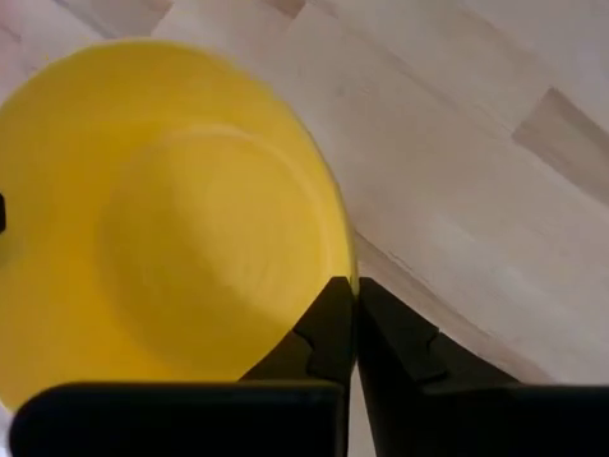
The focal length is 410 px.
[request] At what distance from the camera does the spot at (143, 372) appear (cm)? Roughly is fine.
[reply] Around 14 cm.
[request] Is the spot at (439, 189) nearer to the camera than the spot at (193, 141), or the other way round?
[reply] The spot at (193, 141).
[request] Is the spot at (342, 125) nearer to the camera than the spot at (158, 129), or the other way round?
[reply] The spot at (158, 129).
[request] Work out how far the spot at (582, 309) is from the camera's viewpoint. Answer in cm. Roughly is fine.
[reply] Around 19 cm.
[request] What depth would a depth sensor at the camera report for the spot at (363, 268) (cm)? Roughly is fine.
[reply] Around 21 cm.
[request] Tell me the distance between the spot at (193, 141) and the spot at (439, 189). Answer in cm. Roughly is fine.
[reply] Around 13 cm.
